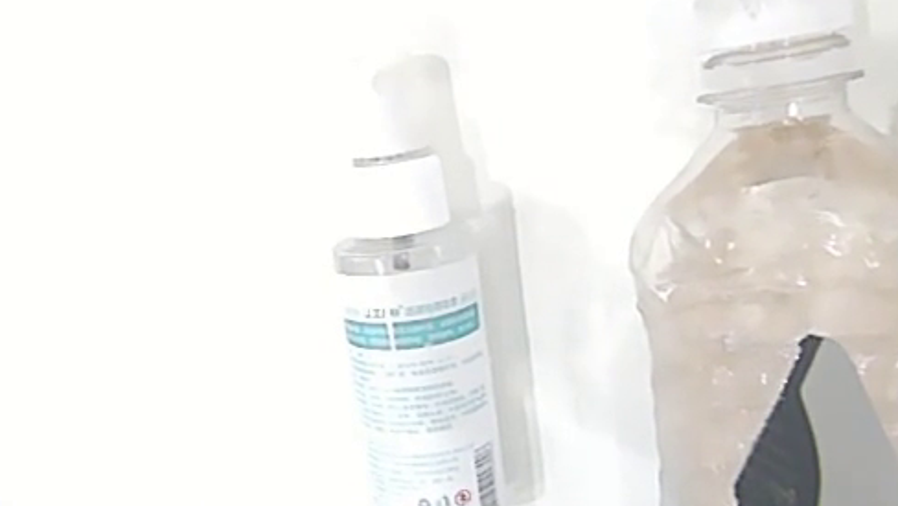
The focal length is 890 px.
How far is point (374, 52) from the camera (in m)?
0.248
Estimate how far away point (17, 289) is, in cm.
33.3
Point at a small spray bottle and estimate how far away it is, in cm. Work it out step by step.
Position in the image: (409, 271)
Endpoints: (347, 337), (482, 317)
Apparent span = √((482 − 347)² + (337 − 317)²) = 136 px
Actual span ≈ 3.6 cm
Distance from the camera = focal length × actual span / apparent span = 890 × 3.6 / 136 = 23.6 cm
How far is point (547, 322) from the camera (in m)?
0.250
